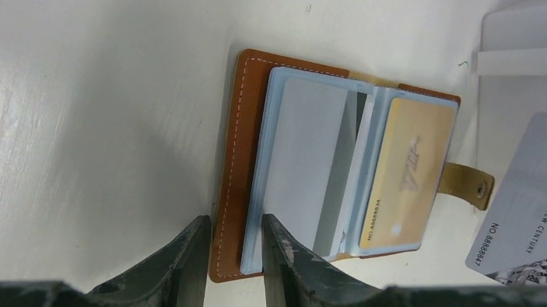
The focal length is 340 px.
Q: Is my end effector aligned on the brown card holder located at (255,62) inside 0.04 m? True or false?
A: False
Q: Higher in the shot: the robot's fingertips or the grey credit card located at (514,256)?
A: The robot's fingertips
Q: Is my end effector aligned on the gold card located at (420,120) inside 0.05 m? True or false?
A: False
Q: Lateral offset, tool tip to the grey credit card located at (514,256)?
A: 0.139 m right
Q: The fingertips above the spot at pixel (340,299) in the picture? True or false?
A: True
